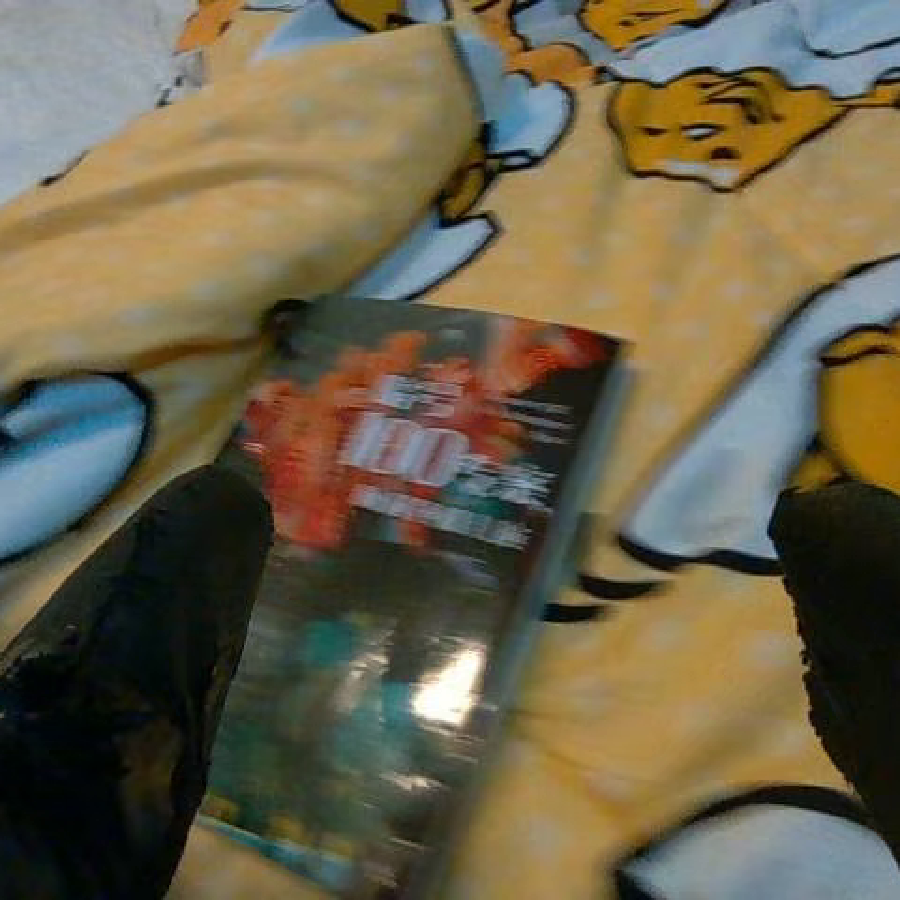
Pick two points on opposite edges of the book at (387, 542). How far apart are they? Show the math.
Physical size ≈ 19.2 cm
Edge pixels: (279, 860), (466, 312)
Size in the image = √((466 - 279)² + (860 - 312)²) = 579 px
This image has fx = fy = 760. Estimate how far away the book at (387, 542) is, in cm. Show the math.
Depth = focal length · physical size / size in the image = 760 · 19.2 / 579 = 25.2 cm
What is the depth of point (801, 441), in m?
0.242
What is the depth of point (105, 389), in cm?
27.4
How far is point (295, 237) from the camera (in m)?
0.312
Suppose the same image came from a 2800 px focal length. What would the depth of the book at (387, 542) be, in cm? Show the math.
Depth = focal length · physical size / size in the image = 2800 · 19.2 / 579 = 92.8 cm
